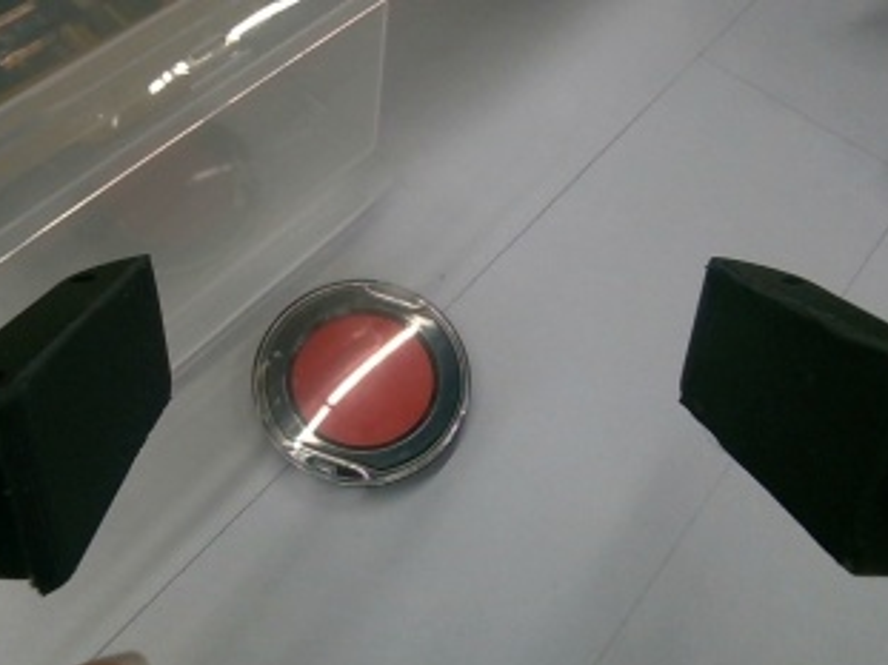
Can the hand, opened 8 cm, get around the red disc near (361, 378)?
Yes
